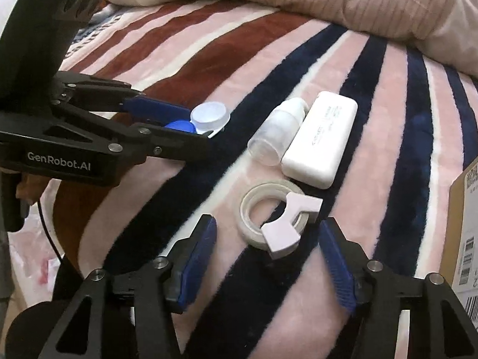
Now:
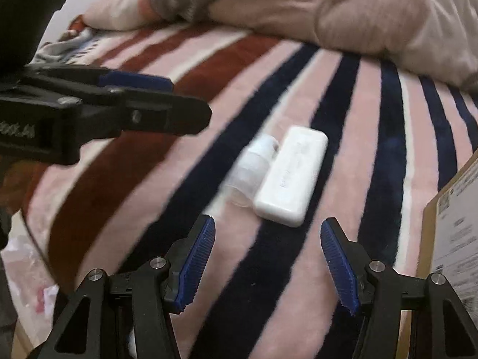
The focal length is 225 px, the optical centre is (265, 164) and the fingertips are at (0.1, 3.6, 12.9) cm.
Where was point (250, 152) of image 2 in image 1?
[280, 110]
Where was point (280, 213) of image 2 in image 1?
[310, 172]
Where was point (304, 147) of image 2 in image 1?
[335, 111]
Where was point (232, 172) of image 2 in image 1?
[263, 128]
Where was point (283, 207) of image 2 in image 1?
[314, 166]
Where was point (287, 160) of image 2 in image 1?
[318, 121]
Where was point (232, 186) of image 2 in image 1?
[263, 141]
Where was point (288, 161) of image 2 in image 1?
[319, 122]
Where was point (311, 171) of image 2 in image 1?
[342, 134]
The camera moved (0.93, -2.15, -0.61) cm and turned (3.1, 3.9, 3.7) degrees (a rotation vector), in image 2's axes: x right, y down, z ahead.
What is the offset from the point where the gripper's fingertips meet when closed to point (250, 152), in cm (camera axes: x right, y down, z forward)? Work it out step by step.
Match in image 1: (280, 110)
Lens distortion: small
With the camera's turn undone = (280, 110) rotated by (-3.1, -3.9, -3.7) degrees = (262, 122)
Disparity in y = 122 - 152 = -30 px
Pixels from centre = 122 - 164 = -42 px
Depth = (focal length × move down - pixels from centre × move ahead) / disparity = (225 × (-2.15) - (-42) × (-0.61)) / (-30) = (-483.75 - 25.62) / (-30) = -509.37 / (-30) = 17.0 cm
Right of the camera = (x - centre x) × depth / focal length = (250 - 265) × 17.0 / 225 = -1.1 cm
Down from the camera = (y - centre y) × depth / focal length = (152 - 164) × 17.0 / 225 = -0.9 cm
From the fingertips = (right, down, depth) - fingertips = (-1.1, -0.9, 17.0) - (0.1, 3.6, 12.9) = (-1.2, -4.5, 4.1) cm
Between the fingers? no
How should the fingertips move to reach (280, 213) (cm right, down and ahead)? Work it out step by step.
Match in image 1: (310, 172)
Lens distortion: small
With the camera's turn undone = (310, 172) rotated by (-3.1, -3.9, -3.7) degrees = (295, 182)
Disparity in y = 182 - 213 = -31 px
Pixels from centre = 182 - 164 = 18 px
Depth = (focal length × move down - pixels from centre × move ahead) / disparity = (225 × (-2.15) - 18 × (-0.61)) / (-31) = (-483.75 - (-10.98)) / (-31) = -472.77 / (-31) = 15.3 cm
Right of the camera ≈ 1.1 cm
Down from the camera ≈ 3.5 cm
From the fingertips = (right, down, depth) - fingertips = (1.1, 3.5, 15.3) - (0.1, 3.6, 12.9) = (1.0, -0.1, 2.4) cm
Between the fingers? no
